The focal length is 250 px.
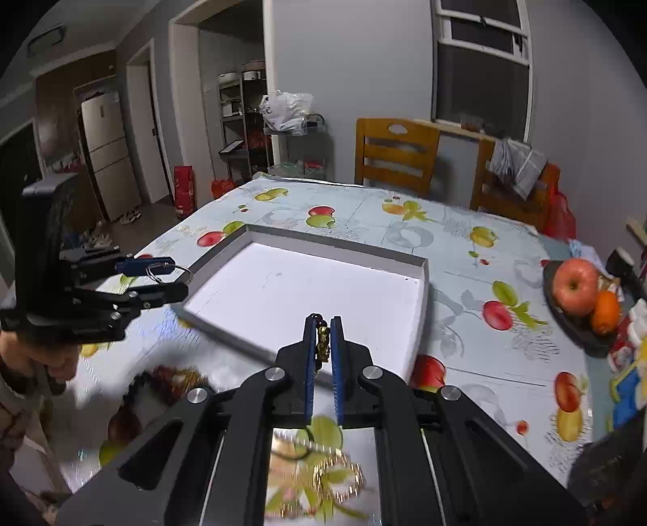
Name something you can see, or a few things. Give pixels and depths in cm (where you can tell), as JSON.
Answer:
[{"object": "small gold bead", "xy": [322, 344], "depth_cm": 11.8}, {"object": "apple", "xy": [575, 286]}, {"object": "orange", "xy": [605, 312]}, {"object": "dark plate", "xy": [582, 332]}]

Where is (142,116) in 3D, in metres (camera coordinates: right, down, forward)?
(-2.265, -1.893, 2.112)

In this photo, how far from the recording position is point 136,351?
0.781 ft

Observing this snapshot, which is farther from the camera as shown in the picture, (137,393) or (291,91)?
(291,91)

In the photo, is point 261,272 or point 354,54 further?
point 354,54

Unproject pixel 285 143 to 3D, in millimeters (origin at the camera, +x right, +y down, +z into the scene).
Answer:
(-224, -773, 1428)

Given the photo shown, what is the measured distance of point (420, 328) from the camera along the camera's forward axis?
0.740 feet

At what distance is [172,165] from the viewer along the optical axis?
2130 mm

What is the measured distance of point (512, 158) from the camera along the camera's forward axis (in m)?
0.754

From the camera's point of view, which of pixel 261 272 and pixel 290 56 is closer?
pixel 261 272

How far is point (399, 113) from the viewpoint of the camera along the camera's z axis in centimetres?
103.9

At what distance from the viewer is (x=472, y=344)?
0.789 ft

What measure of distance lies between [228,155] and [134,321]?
245.2 centimetres

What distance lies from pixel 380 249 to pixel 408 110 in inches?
42.09

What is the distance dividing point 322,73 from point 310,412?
4.853 ft

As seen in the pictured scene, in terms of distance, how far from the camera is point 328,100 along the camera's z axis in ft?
3.775

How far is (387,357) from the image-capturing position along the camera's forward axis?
0.782ft

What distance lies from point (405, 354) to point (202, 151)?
2592mm
